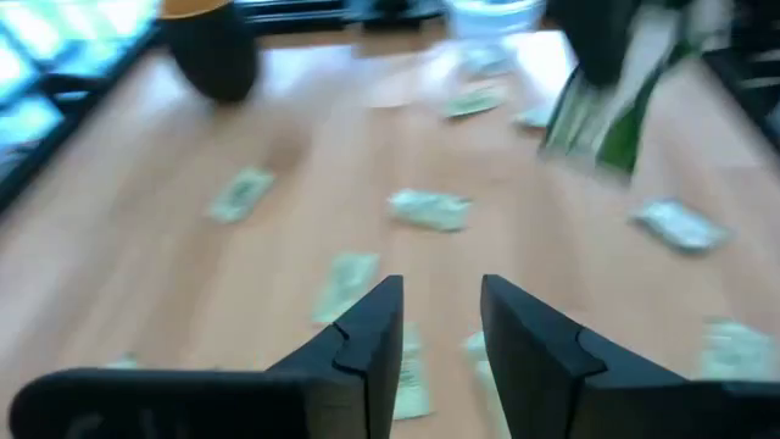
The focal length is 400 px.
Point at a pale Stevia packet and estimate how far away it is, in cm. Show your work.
Position in the image: (436, 211)
Endpoints: (389, 203), (465, 216)
Apparent span = sqrt((465 - 389)^2 + (216 - 203)^2) = 77 px
Real span: about 6.6 cm
Depth = focal length * real span / apparent span = 400 * 6.6 / 77 = 34.3 cm
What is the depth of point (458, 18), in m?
0.424
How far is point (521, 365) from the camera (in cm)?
7.7
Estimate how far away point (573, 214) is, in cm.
32.4
